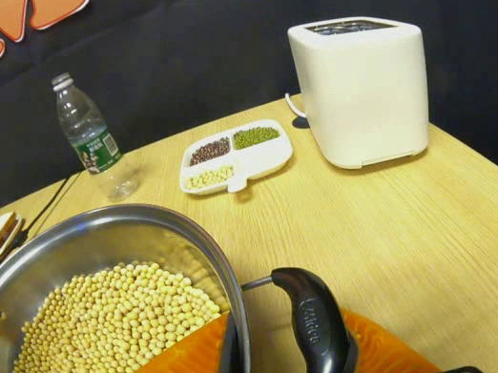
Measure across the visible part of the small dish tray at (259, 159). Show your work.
True span ~ 16.4 cm
Edge pixels: (180, 178), (289, 141)
Span in pixels = sqrt((289 - 180)**2 + (178 - 141)**2) = 115 px
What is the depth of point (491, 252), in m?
0.194
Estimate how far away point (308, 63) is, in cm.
29.1
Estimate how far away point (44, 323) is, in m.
0.187
